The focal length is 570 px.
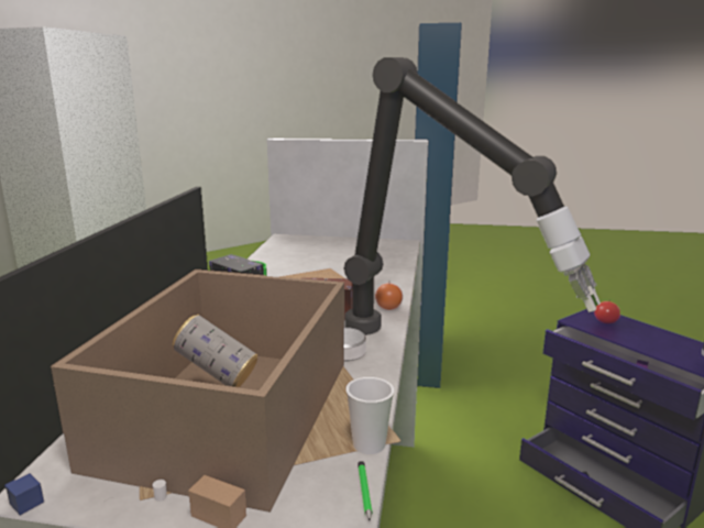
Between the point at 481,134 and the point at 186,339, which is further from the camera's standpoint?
the point at 481,134

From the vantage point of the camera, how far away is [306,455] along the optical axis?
835mm

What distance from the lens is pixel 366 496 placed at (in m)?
0.742

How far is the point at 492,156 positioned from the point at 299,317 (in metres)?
0.452

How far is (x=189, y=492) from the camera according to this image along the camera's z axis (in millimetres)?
703

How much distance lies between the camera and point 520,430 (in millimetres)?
2284

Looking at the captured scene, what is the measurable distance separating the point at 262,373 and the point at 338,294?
21.5 cm

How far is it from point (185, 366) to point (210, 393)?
1.347ft

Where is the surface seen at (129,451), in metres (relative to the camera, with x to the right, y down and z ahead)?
(-0.299, 0.251, 0.751)

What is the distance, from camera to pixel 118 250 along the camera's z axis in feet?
4.872

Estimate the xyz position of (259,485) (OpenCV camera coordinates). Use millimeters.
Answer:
(-118, 281, 717)

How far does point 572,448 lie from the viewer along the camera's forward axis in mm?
2166

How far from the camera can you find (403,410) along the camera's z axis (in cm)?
213.2

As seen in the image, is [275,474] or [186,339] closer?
[275,474]

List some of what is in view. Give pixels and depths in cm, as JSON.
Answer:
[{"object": "marker", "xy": [364, 490], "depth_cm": 75.4}, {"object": "can", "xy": [215, 352], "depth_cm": 86.4}, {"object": "cube", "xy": [24, 494], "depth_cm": 71.1}, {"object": "box", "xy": [217, 503], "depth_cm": 68.7}]

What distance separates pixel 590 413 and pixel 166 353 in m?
1.502

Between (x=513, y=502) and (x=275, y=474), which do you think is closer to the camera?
(x=275, y=474)

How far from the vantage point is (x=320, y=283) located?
1042 mm
